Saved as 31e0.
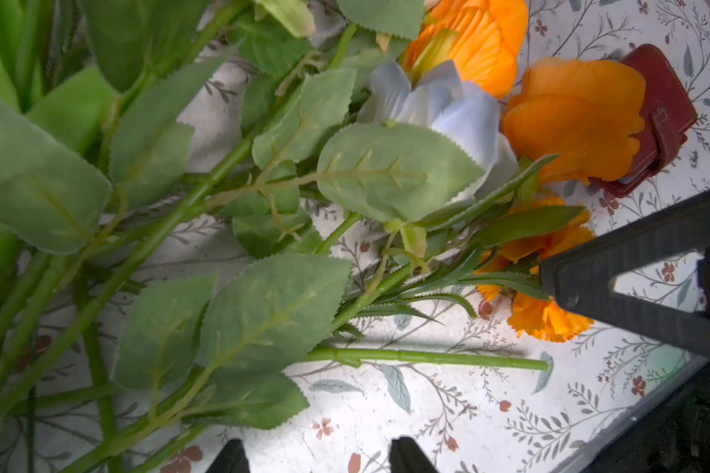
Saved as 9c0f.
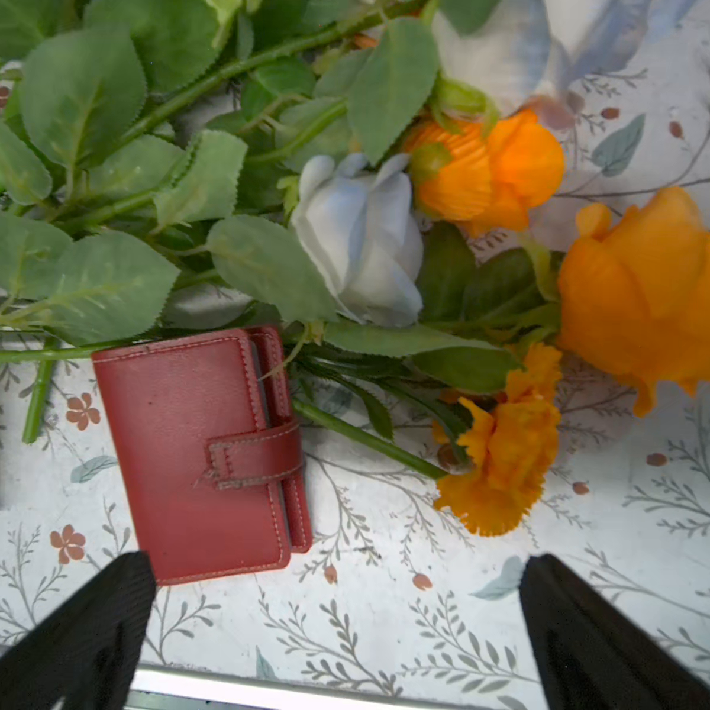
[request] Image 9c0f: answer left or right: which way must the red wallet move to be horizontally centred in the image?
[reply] right
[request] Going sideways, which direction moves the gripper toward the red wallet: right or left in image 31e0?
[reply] right
